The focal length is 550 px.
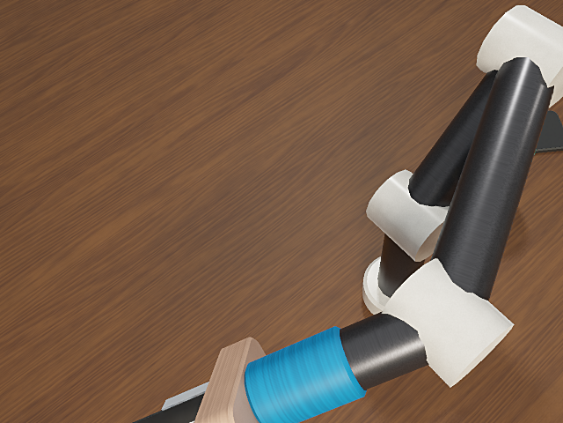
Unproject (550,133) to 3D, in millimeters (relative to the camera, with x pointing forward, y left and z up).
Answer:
(773, -376, 109)

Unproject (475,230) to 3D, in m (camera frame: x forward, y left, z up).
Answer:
(0.380, -0.134, -0.013)

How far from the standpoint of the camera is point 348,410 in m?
0.603

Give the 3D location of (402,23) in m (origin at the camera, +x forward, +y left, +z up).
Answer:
(0.930, -0.204, 0.316)

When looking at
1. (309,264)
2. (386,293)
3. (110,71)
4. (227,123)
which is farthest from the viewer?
(110,71)

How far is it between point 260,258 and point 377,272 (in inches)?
6.04

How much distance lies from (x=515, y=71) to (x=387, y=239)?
195 mm

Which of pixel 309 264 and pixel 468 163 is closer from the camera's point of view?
pixel 468 163

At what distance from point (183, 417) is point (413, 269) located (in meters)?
0.269

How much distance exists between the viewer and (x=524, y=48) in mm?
427

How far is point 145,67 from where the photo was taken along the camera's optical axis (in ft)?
3.019

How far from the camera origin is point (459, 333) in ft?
1.144

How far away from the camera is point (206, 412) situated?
0.365 metres

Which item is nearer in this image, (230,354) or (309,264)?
(230,354)

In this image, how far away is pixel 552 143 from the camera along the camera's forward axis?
76.4 cm

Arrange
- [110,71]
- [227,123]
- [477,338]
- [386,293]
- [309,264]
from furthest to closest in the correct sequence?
1. [110,71]
2. [227,123]
3. [309,264]
4. [386,293]
5. [477,338]

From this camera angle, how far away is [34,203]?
0.787m

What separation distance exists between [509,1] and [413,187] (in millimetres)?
617

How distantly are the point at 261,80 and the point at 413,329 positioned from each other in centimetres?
60.4

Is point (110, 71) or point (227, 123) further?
point (110, 71)

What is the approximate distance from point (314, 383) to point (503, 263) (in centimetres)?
40.2

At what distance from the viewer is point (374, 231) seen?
72.0cm

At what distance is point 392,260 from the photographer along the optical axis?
561mm
